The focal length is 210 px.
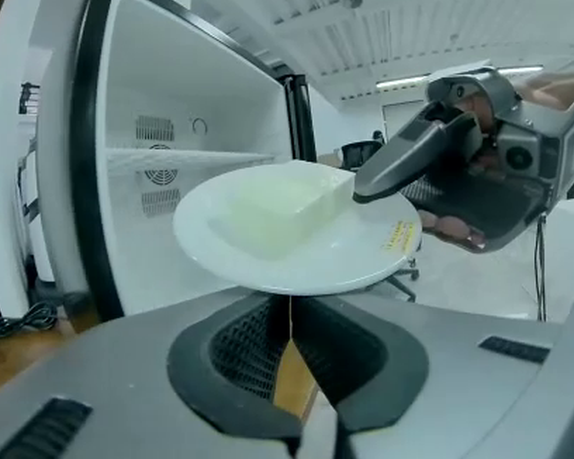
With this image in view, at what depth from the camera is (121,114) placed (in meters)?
0.317

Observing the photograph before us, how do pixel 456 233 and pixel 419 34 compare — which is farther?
pixel 419 34

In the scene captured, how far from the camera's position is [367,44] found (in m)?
2.811

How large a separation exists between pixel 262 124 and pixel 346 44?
3.959 metres

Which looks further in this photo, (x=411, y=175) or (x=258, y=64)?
(x=258, y=64)

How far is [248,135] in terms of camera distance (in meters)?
0.525

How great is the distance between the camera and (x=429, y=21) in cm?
199.5

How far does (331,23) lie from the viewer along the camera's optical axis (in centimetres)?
203.6

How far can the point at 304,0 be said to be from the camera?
1.735m

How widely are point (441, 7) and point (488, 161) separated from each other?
404.7 centimetres

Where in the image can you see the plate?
[336,254]

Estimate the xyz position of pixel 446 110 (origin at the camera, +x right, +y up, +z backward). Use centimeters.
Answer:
(12.2, 8.3, -12.1)

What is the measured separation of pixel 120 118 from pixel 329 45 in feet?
13.382

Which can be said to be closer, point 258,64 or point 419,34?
point 258,64

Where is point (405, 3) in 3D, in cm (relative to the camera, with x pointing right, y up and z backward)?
(162.7, 287.3, -158.2)

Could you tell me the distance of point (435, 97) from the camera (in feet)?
0.419

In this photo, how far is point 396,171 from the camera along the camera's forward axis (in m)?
0.126

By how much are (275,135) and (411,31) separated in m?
4.178
